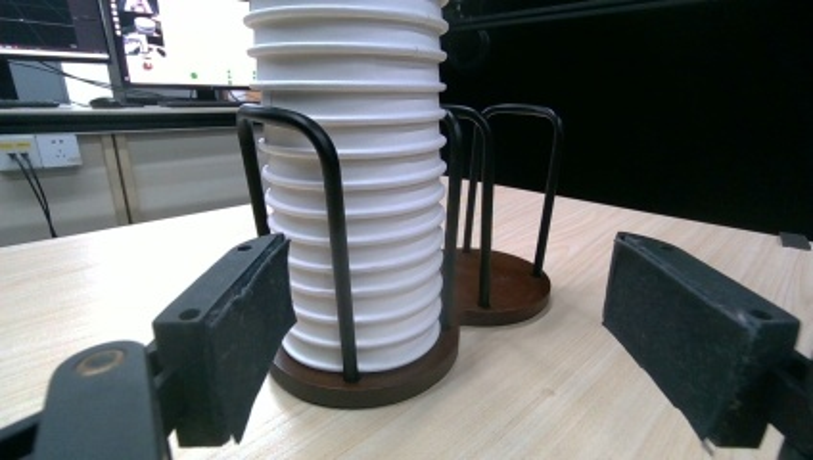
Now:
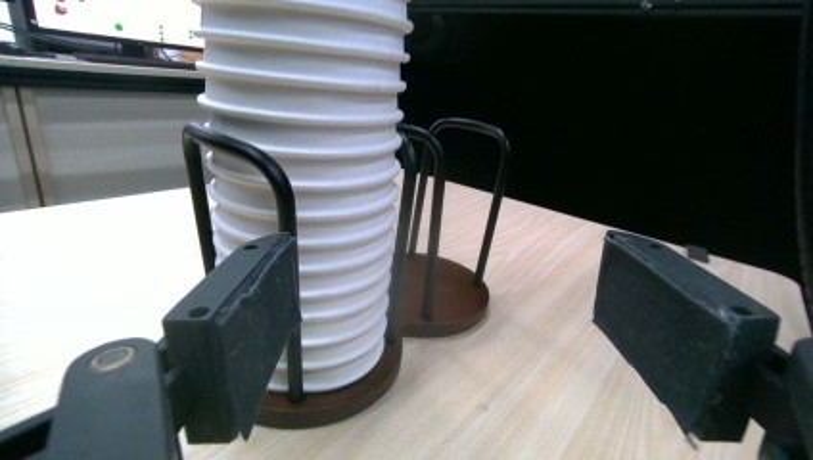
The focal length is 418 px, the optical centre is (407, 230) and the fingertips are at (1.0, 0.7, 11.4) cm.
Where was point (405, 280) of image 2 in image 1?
[459, 272]
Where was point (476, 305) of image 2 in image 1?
[537, 293]
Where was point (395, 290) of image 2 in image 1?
[449, 280]
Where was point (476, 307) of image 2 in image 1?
[537, 295]
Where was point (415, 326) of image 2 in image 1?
[472, 313]
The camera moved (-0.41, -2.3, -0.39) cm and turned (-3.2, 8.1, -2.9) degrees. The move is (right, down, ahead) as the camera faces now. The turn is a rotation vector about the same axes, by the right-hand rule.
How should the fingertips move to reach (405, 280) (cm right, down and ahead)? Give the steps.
Match in image 1: (459, 272)
Lens distortion: small
Corrected for the turn = (459, 272) rotated by (3.2, -8.1, 2.9) degrees = (398, 249)
Shift in y = 249 - 280 = -31 px
Pixels from centre = 249 - 230 = 19 px
Depth = (focal length * move down - pixels from centre * move ahead) / shift = (418 * (-2.3) - 19 * (-0.39)) / (-31) = (-961.4 - (-7.41)) / (-31) = -953.99 / (-31) = 30.8 cm
Right of the camera = (x - centre x) * depth / focal length = (405 - 407) * 30.8 / 418 = -0.1 cm
Down from the camera = (y - centre y) * depth / focal length = (280 - 230) * 30.8 / 418 = 3.7 cm
Offset = (right, down, depth) - fingertips = (-0.1, 3.7, 30.8) - (1.0, 0.7, 11.4) = (-1.1, 3.0, 19.4) cm
Between the fingers? no
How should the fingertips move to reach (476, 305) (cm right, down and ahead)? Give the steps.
Match in image 1: (537, 293)
Lens distortion: small
Corrected for the turn = (537, 293) rotated by (3.2, -8.1, 2.9) degrees = (471, 272)
Shift in y = 272 - 305 = -33 px
Pixels from centre = 272 - 230 = 42 px
Depth = (focal length * move down - pixels from centre * move ahead) / shift = (418 * (-2.3) - 42 * (-0.39)) / (-33) = (-961.4 - (-16.38)) / (-33) = -945.02 / (-33) = 28.6 cm
Right of the camera = (x - centre x) * depth / focal length = (476 - 407) * 28.6 / 418 = 4.7 cm
Down from the camera = (y - centre y) * depth / focal length = (305 - 230) * 28.6 / 418 = 5.1 cm
Offset = (right, down, depth) - fingertips = (4.7, 5.1, 28.6) - (1.0, 0.7, 11.4) = (3.7, 4.4, 17.2) cm
Between the fingers? no
